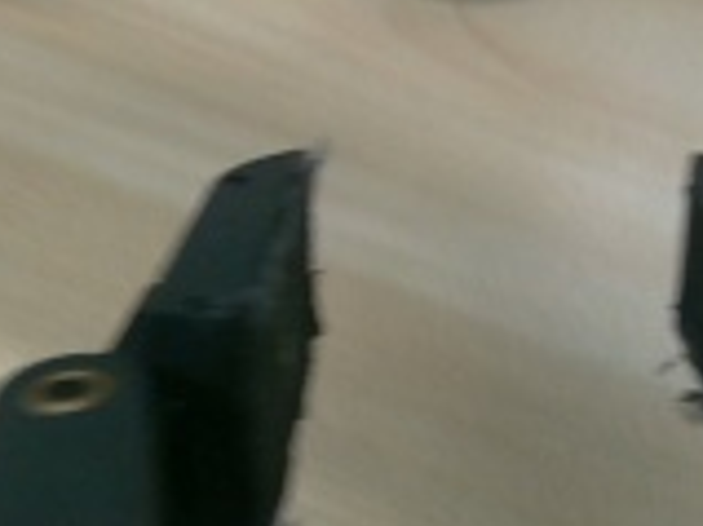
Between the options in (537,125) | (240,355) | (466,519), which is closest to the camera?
(240,355)

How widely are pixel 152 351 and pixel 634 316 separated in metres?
0.120

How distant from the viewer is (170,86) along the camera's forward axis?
20.3cm

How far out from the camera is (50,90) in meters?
0.205

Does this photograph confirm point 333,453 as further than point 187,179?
No

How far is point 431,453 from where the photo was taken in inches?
6.71

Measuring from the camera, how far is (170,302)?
0.078 m

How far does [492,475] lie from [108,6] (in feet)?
0.423

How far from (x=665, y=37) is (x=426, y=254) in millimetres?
71

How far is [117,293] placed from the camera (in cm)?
18.6

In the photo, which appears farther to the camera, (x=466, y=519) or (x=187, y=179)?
(x=187, y=179)

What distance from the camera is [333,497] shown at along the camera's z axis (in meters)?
0.169

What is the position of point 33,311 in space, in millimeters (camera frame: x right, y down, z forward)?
(-59, 9, 186)

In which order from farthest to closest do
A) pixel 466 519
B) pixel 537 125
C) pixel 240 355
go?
pixel 537 125, pixel 466 519, pixel 240 355

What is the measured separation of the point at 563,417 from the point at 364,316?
4.0cm

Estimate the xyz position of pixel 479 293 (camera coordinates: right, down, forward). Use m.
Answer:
(0.024, 0.006, 0.180)

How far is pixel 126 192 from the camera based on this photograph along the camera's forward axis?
0.194m

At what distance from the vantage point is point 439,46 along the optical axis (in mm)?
201

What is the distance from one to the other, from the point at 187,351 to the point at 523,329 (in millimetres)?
110

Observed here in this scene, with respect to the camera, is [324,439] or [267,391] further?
[324,439]

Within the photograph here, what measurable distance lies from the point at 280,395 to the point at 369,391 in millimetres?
91

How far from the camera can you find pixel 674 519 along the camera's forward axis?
163 millimetres

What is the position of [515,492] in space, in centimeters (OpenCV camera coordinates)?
(2.8, 3.9, 16.7)
